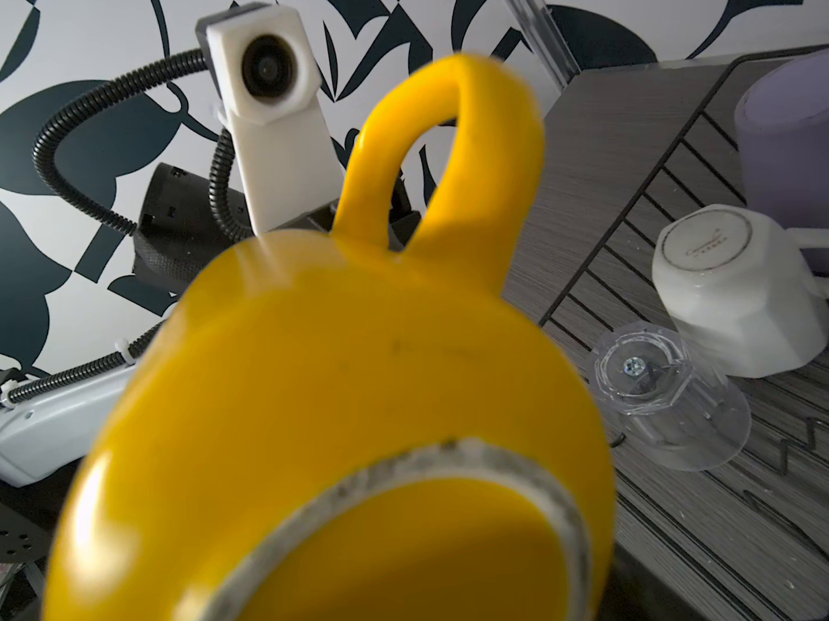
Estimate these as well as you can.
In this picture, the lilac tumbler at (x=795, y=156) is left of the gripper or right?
right
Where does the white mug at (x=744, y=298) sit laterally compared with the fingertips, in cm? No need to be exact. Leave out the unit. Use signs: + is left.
-23
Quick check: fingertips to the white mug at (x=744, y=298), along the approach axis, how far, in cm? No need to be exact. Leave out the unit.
15
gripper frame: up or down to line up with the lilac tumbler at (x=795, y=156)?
up
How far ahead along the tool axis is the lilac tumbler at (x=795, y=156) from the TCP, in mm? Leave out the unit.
183
